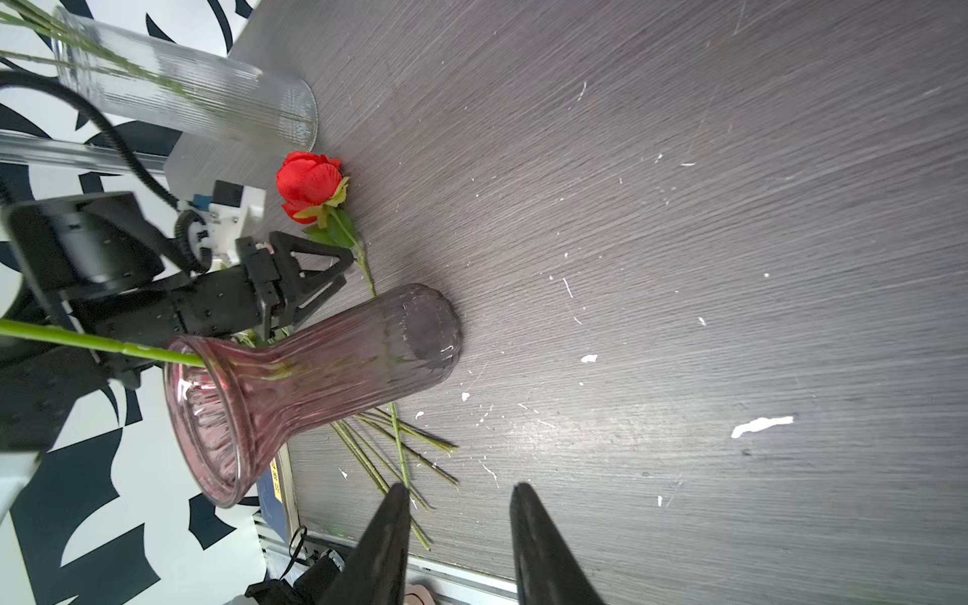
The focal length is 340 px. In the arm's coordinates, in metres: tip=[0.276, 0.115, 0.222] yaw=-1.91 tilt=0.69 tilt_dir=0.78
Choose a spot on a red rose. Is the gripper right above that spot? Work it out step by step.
Red rose: at (309, 183)
Where the gripper would land: (620, 332)
Gap right in the image ~ -0.321 m
Gap up in the image ~ 0.125 m
Image right, in the arm's axes = (cos(yaw), sin(yaw)) = (cos(-1.91), sin(-1.91)) = (-0.333, -0.943)
Image up, in the arm's axes = (-sin(yaw), cos(yaw)) = (0.943, -0.333)
Move = gap right * image right + gap up * image up = -0.321 * (-0.333, -0.943) + 0.125 * (0.943, -0.333) = (0.225, 0.261) m
Goal = tip + move = (0.276, 0.115) + (0.225, 0.261) = (0.501, 0.376) m
Distance to move = sqrt(0.225**2 + 0.261**2) = 0.345 m
Lined up (within 0.02 m)? 0.345 >= 0.02, so no
